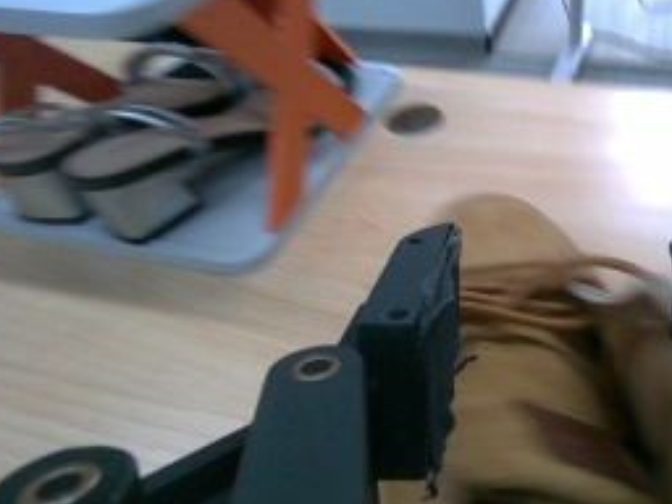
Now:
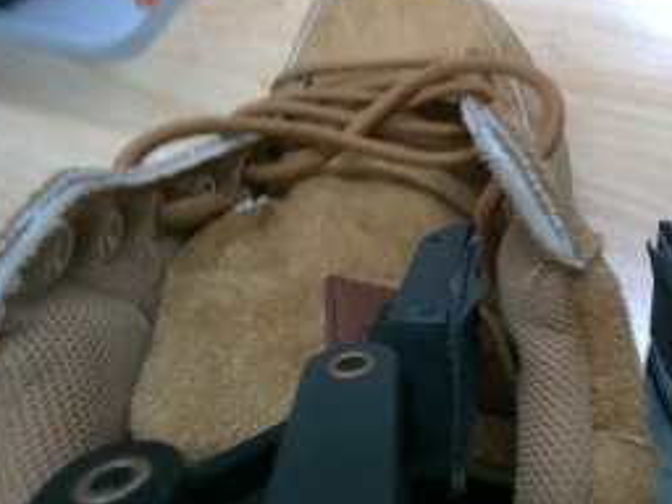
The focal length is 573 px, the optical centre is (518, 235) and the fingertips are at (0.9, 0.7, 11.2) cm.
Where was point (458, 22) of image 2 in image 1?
[543, 236]
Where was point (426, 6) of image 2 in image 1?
[519, 227]
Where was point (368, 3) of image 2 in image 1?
[478, 227]
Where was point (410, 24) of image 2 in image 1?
[511, 239]
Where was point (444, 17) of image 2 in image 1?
[533, 233]
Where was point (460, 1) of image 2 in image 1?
[541, 223]
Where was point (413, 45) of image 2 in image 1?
[516, 253]
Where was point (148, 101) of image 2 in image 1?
[272, 303]
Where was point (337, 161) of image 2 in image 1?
[493, 329]
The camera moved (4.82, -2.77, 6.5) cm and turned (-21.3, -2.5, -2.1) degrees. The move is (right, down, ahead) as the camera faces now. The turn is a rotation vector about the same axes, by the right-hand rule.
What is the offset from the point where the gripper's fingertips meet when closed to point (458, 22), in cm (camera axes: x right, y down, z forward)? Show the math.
Same point in image 1: (543, 236)
Lens distortion: small
Without the rotation = (543, 236) rotated by (21.3, 2.5, 2.1) degrees = (575, 14)
Parallax in x = 575 − 458 = 117 px
Pixels from centre = 575 − 518 = 57 px
Depth = (focal length × move right − pixels from centre × move ahead) ÷ parallax = (573 × 4.82 − 57 × 6.5) ÷ 117 = (2761.86 − 370.5) ÷ 117 = 2391.36 ÷ 117 = 20.4 cm
Right of the camera = (x − centre x) × depth ÷ focal length = (458 − 518) × 20.4 ÷ 573 = -2.1 cm
Down from the camera = (y − centre y) × depth ÷ focal length = (22 − 235) × 20.4 ÷ 573 = -7.6 cm
Offset = (right, down, depth) − fingertips = (-2.1, -7.6, 20.4) − (0.9, 0.7, 11.2) = (-3.0, -8.3, 9.2) cm
Would closing now pinch that exact spot? no
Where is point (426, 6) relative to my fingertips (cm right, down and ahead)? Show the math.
Same point in image 1: (519, 227)
Lens distortion: small
Without the rotation = (519, 227) rotated by (21.3, 2.5, 2.1) degrees = (550, 3)
Parallax in x = 550 − 426 = 124 px
Pixels from centre = 550 − 518 = 32 px
Depth = (focal length × move right − pixels from centre × move ahead) ÷ parallax = (573 × 4.82 − 32 × 6.5) ÷ 124 = (2761.86 − 208) ÷ 124 = 2553.86 ÷ 124 = 20.6 cm
Right of the camera = (x − centre x) × depth ÷ focal length = (426 − 518) × 20.6 ÷ 573 = -3.3 cm
Down from the camera = (y − centre y) × depth ÷ focal length = (6 − 235) × 20.6 ÷ 573 = -8.2 cm
Offset = (right, down, depth) − fingertips = (-3.3, -8.2, 20.6) − (0.9, 0.7, 11.2) = (-4.2, -8.9, 9.4) cm
Would closing now pinch that exact spot? no
